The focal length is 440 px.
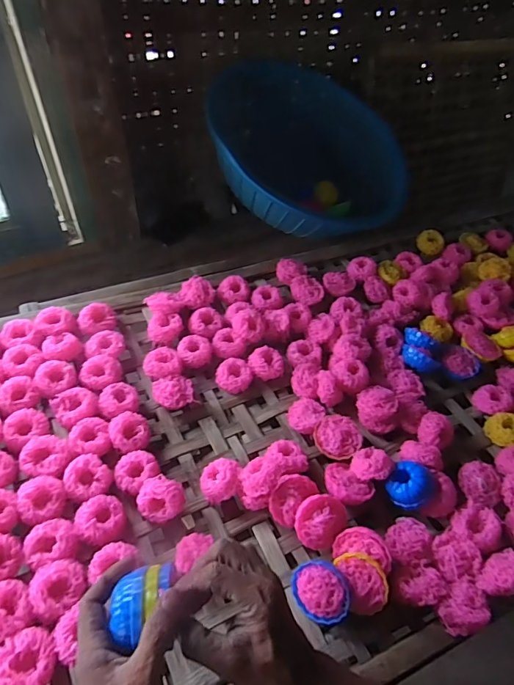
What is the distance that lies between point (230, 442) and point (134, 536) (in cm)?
16.3

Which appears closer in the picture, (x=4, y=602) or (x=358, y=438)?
(x=4, y=602)

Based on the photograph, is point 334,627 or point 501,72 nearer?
point 334,627

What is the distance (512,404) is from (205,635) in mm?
503

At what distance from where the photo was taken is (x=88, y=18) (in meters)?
0.64

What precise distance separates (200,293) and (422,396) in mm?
374

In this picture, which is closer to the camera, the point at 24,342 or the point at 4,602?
the point at 4,602

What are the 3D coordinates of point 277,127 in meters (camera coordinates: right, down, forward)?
(0.047, -0.487, 0.987)

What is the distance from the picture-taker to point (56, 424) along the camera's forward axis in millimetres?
573

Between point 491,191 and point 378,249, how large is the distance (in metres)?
0.72

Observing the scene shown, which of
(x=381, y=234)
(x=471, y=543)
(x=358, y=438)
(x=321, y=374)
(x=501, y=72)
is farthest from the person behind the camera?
(x=501, y=72)

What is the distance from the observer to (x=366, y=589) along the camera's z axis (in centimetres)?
44.6

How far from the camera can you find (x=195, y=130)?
941mm

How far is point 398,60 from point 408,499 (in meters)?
1.00

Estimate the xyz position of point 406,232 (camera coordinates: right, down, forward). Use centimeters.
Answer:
(31.1, -23.0, 90.9)

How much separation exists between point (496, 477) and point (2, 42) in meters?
0.90

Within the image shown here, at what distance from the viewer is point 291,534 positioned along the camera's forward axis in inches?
20.17

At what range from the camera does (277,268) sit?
77.0cm

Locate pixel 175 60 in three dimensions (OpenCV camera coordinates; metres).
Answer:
(-0.155, -0.540, 0.834)

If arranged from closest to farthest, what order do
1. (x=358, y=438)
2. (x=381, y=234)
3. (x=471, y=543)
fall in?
(x=471, y=543)
(x=358, y=438)
(x=381, y=234)

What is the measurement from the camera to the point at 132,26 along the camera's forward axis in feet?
2.50

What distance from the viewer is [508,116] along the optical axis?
1.38 meters

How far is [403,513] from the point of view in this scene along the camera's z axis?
522 millimetres
